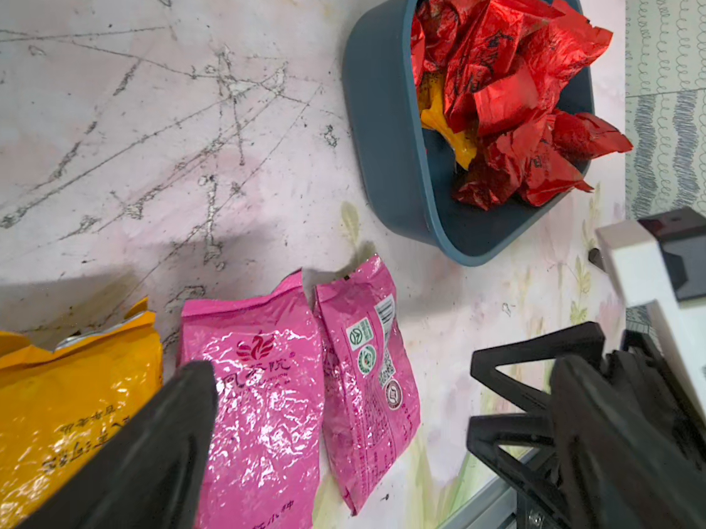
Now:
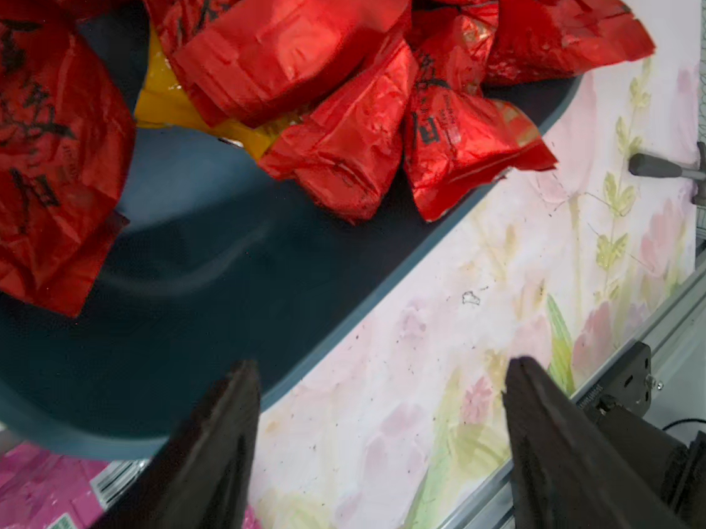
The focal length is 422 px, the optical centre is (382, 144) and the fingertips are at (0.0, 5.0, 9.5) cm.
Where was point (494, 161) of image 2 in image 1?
[563, 185]
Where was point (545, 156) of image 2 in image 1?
[585, 187]
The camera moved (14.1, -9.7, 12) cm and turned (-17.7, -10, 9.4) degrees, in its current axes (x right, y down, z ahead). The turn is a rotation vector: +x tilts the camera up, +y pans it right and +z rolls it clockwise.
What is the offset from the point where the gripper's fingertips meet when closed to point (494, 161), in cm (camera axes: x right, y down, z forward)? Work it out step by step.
In image 1: (563, 185)
Lens distortion: small
Corrected for the turn = (563, 185) rotated by (17.7, 10, -9.4) degrees = (659, 9)
Disparity in x = 659 - 494 = 165 px
Pixels from centre = 659 - 382 = 277 px
Depth = (focal length · move right - pixels from centre · move ahead) / disparity = (422 · 14.1 - 277 · 12) / 165 = (5950.2 - 3324) / 165 = 2626.2 / 165 = 15.9 cm
Right of the camera = (x - centre x) · depth / focal length = (494 - 382) · 15.9 / 422 = 4.2 cm
Down from the camera = (y - centre y) · depth / focal length = (161 - 144) · 15.9 / 422 = 0.6 cm
Offset = (right, down, depth) - fingertips = (4.2, 0.6, 15.9) - (0.0, 5.0, 9.5) = (4.2, -4.4, 6.4) cm
If I closed now, would that point be between the fingertips? no
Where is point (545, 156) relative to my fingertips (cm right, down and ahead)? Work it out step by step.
In image 1: (585, 187)
Lens distortion: small
Corrected for the turn = (585, 187) rotated by (17.7, 10, -9.4) degrees = (687, 7)
Disparity in y = 7 - 156 = -149 px
Pixels from centre = 7 - 144 = -137 px
Depth = (focal length · move down - pixels from centre · move ahead) / disparity = (422 · (-9.7) - (-137) · 12) / (-149) = (-4093.4 - (-1644)) / (-149) = -2449.4 / (-149) = 16.4 cm
Right of the camera = (x - centre x) · depth / focal length = (545 - 382) · 16.4 / 422 = 6.3 cm
Down from the camera = (y - centre y) · depth / focal length = (156 - 144) · 16.4 / 422 = 0.5 cm
Offset = (right, down, depth) - fingertips = (6.3, 0.5, 16.4) - (0.0, 5.0, 9.5) = (6.3, -4.5, 6.9) cm
If I closed now, would that point be between the fingertips? no
